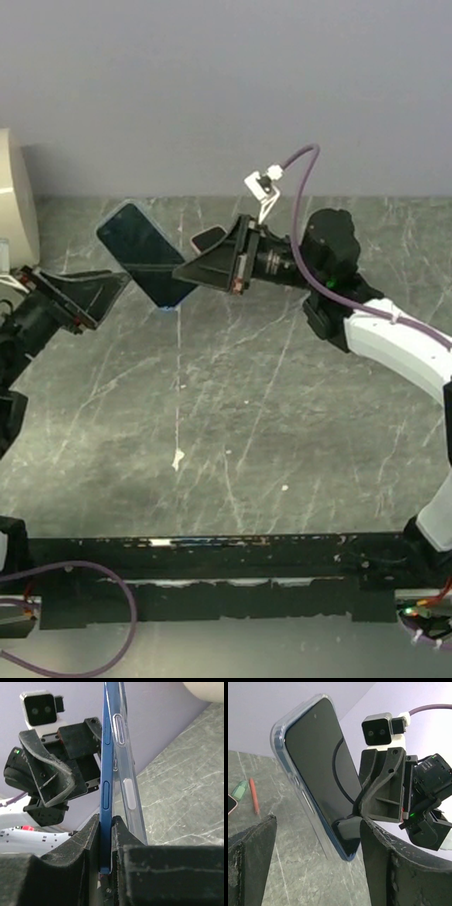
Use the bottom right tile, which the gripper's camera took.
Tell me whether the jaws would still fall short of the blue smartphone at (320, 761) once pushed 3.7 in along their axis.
No.

